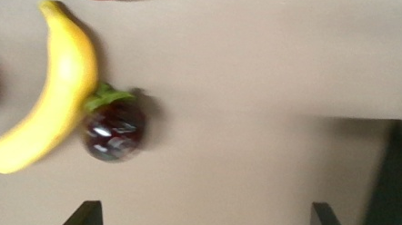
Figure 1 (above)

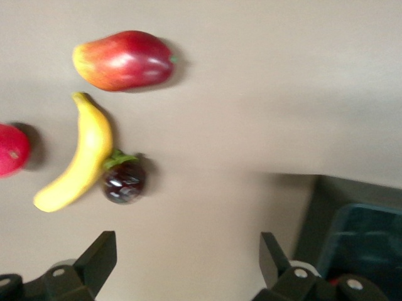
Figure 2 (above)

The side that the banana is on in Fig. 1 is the left.
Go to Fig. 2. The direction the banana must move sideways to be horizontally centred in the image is right.
